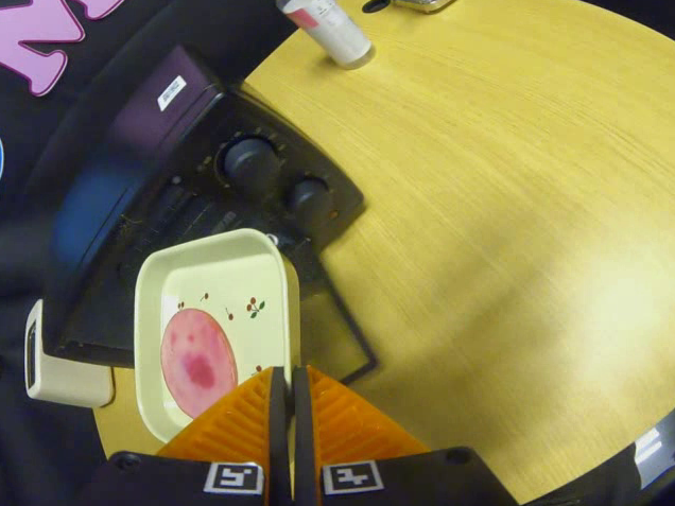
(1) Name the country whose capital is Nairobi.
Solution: Kenya
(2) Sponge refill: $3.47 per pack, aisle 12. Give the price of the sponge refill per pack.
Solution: The sponge refill costs $3.47 per pack.
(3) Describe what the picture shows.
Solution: A gripper with orange fingers holds a cream-coloured container with a pink oval item in it, near a black appliance with knobs on a light wooden table.
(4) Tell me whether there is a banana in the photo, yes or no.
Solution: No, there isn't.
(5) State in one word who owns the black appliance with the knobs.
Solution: Unknown
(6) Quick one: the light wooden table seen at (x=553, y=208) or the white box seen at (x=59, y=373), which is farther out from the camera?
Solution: the white box
